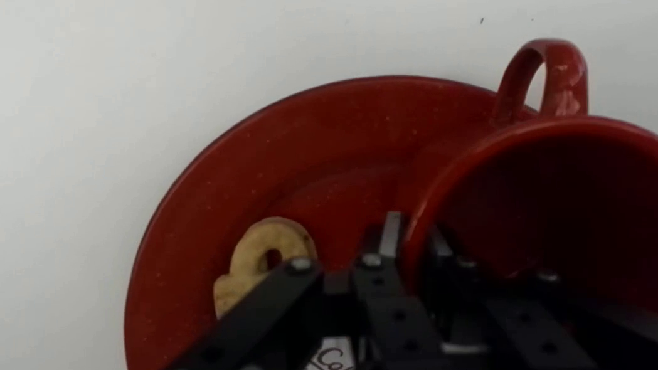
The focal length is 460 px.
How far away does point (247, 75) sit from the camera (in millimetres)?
220

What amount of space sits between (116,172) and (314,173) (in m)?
0.10

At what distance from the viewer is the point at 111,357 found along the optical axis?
245 millimetres

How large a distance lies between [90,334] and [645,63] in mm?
308

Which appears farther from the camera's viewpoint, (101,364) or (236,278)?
(101,364)

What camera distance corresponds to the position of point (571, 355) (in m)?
0.09

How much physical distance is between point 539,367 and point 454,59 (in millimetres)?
166

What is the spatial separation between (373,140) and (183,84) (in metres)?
0.10

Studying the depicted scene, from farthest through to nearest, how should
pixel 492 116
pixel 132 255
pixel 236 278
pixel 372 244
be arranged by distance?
pixel 132 255 → pixel 236 278 → pixel 492 116 → pixel 372 244

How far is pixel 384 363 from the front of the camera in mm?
86

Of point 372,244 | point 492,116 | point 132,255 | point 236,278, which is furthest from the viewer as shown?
point 132,255

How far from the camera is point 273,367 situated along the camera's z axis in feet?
0.32

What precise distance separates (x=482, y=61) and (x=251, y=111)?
4.39 inches

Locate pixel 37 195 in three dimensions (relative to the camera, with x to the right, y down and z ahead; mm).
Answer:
(-147, 6, 229)

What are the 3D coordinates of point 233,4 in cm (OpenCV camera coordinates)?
(-4.4, -8.4, 21.4)

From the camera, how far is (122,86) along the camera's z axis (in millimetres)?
220

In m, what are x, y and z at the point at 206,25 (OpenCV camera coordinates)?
(-0.057, -0.075, 0.215)

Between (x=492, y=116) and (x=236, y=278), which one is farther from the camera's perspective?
(x=236, y=278)

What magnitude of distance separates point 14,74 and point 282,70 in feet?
0.42

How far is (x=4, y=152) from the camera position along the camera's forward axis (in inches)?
8.85

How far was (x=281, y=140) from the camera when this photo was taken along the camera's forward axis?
8.36 inches

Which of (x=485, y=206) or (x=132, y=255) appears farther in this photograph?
(x=132, y=255)

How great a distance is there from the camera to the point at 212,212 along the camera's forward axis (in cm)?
21.9
